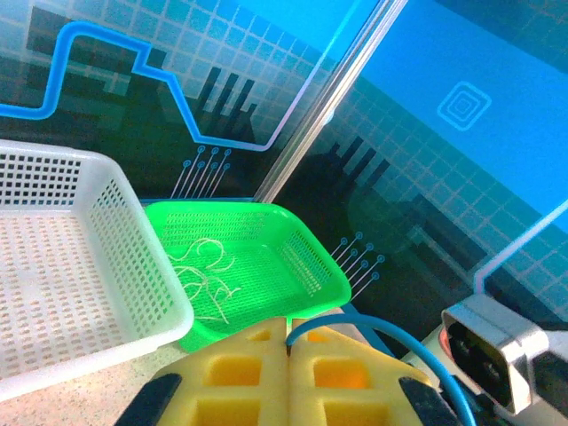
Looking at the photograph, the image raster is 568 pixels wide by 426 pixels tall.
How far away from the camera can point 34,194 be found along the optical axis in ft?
1.703

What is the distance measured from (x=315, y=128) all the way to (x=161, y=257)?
0.529 m

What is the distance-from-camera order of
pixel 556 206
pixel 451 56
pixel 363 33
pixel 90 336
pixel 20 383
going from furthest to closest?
pixel 363 33, pixel 451 56, pixel 556 206, pixel 90 336, pixel 20 383

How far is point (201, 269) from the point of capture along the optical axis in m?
0.627

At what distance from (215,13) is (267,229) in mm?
426

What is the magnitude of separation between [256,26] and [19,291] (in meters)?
0.535

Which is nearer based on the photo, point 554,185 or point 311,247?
point 554,185

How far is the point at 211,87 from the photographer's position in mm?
627

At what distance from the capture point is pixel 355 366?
0.071 meters

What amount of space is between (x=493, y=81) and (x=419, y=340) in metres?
0.534

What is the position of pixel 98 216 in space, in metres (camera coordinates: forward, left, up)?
(0.551, 0.298, -0.007)

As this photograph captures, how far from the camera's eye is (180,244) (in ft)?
2.070

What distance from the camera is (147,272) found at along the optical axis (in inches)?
18.47

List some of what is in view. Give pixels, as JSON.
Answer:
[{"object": "blue cable", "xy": [349, 319]}]

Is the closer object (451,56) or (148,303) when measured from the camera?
(148,303)

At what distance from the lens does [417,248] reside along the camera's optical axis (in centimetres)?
73.1

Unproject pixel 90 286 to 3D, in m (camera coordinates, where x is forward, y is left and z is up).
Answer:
(0.487, 0.274, -0.105)

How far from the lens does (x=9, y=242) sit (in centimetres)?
47.0
